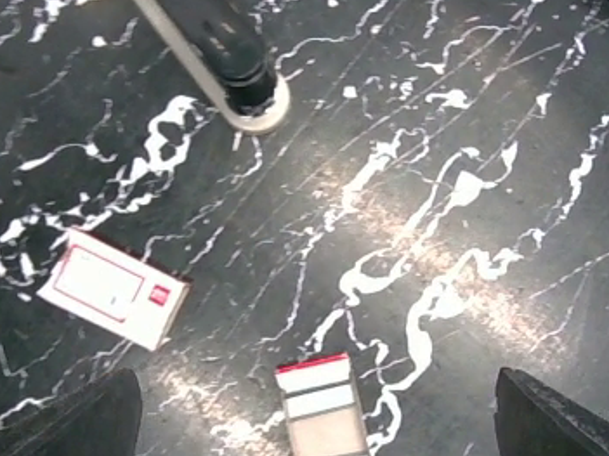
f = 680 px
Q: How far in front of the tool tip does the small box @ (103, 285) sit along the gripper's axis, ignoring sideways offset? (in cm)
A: The fingertips would come level with the small box @ (103, 285) after a forward move of 15.0 centimetres.
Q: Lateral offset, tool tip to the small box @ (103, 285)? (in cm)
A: Relative to the jaws, the side-to-side position of the small box @ (103, 285) is 11.2 centimetres to the left.
